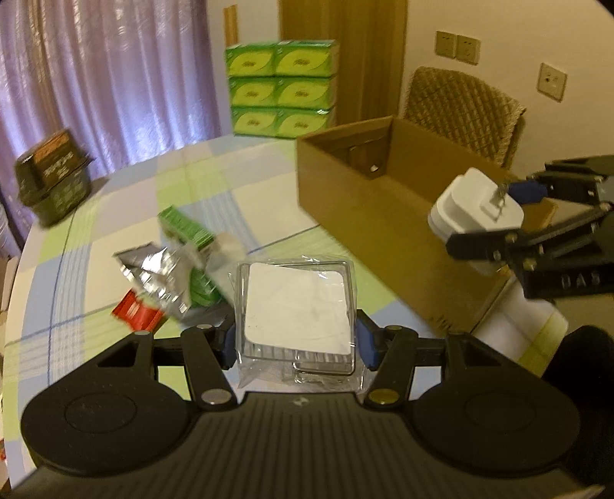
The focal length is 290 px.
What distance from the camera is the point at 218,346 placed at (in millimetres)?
101

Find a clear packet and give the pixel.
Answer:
(297, 307)

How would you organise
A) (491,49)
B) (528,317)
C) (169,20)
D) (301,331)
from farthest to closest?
(169,20) → (491,49) → (528,317) → (301,331)

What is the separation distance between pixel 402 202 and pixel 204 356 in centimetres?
23.7

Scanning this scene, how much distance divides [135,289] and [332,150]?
36.4 cm

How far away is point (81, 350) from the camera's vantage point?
274mm

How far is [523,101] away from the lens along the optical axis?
1.800ft

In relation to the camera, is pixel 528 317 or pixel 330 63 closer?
pixel 528 317

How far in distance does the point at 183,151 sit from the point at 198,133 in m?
0.913

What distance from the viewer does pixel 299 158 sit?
0.409 meters

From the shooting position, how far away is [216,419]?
52 millimetres

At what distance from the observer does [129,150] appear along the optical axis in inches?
51.26

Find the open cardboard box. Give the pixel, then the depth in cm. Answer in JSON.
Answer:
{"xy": [384, 215], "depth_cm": 29.7}

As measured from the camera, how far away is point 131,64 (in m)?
1.015

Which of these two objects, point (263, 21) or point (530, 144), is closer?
point (530, 144)

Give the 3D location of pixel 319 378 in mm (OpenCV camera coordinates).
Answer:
(8, 60, 120)

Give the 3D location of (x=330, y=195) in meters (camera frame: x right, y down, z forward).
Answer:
(0.039, -0.067, 0.375)

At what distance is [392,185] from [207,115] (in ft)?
4.165

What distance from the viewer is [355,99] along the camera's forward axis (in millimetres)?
864
